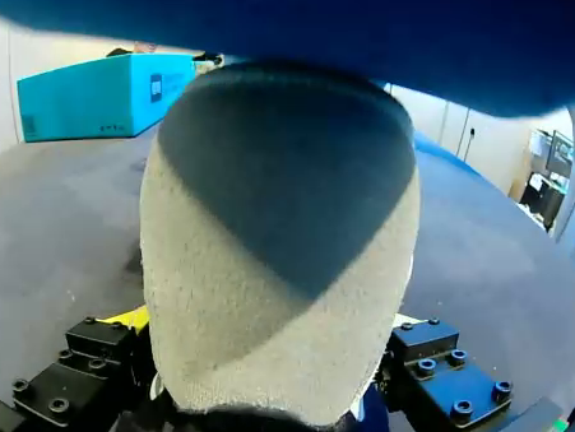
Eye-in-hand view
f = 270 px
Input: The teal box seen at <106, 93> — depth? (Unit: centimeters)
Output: 32.9
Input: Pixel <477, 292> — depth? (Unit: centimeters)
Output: 16.9
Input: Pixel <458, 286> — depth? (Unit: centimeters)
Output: 17.5
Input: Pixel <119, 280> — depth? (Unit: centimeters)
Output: 14.3
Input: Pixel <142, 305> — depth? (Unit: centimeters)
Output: 13.3
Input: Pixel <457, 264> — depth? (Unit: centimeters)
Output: 19.8
